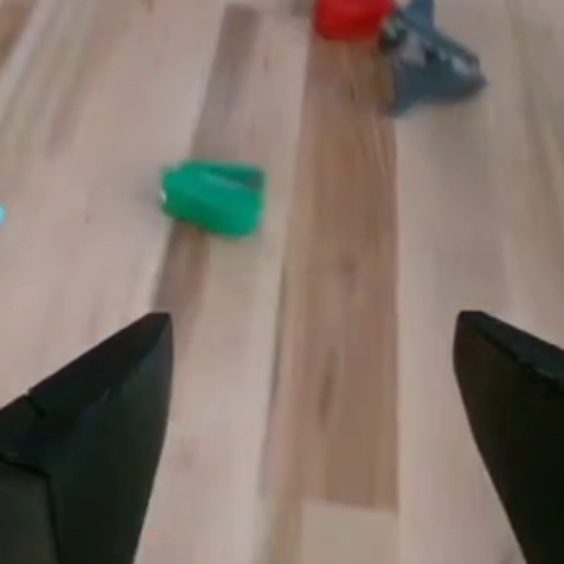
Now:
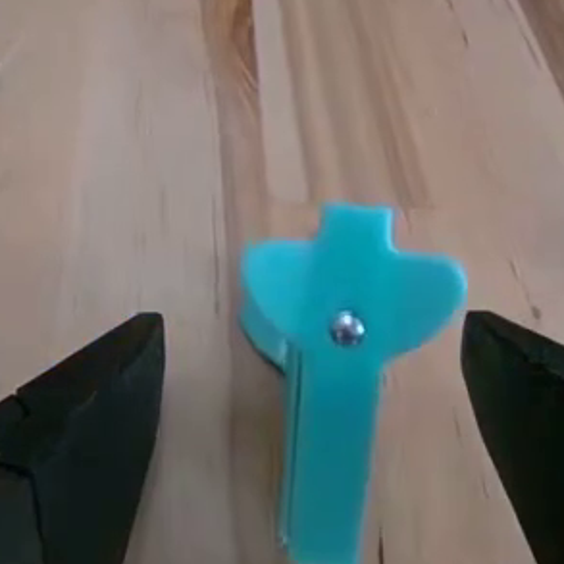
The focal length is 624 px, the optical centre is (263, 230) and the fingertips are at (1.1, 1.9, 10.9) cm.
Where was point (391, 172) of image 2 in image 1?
[51, 134]
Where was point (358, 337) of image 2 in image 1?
out of view
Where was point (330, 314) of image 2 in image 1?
out of view
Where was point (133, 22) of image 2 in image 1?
out of view
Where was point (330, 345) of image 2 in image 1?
out of view
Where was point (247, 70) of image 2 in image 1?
out of view
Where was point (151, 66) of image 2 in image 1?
out of view
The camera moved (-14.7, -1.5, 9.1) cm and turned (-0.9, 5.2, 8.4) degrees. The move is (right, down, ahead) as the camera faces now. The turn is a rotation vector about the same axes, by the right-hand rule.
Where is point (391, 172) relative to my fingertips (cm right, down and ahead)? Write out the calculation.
Same point in image 1: (51, 134)
Lens distortion: small
With the camera's turn undone = (51, 134) rotated by (0.9, -5.2, -8.4) degrees = (-28, 158)
Disparity in x = -28 − 391 = -419 px
Pixels from centre = -28 − 263 = -291 px
Depth = (focal length × move right − pixels from centre × move ahead) / disparity = (624 × (-14.7) − (-291) × 9.1) / (-419) = (-9172.8 − (-2648.1)) / (-419) = -6524.7 / (-419) = 15.6 cm
Right of the camera = (x − centre x) × depth / focal length = (391 − 263) × 15.6 / 624 = 3.2 cm
Down from the camera = (y − centre y) × depth / focal length = (172 − 230) × 15.6 / 624 = -1.4 cm
From the fingertips = (right, down, depth) − fingertips = (3.2, -1.4, 15.6) − (1.1, 1.9, 10.9) = (2.1, -3.3, 4.7) cm
Is that point where the fingertips would close? no
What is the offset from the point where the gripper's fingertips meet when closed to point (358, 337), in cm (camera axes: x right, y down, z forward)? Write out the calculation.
Same point in image 1: out of view, so can't triangulate
Estimated depth ≈ 9.1 cm
Right of the camera = (x − centre x) × depth / focal length = (358 − 263) × 9.1 / 624 = 1.4 cm
Down from the camera = (y − centre y) × depth / focal length = (337 − 230) × 9.1 / 624 = 1.6 cm
From the fingertips = (right, down, depth) − fingertips = (1.4, 1.6, 9.1) − (1.1, 1.9, 10.9) = (0.3, -0.3, -1.8) cm
Is that point where the fingertips would close? yes
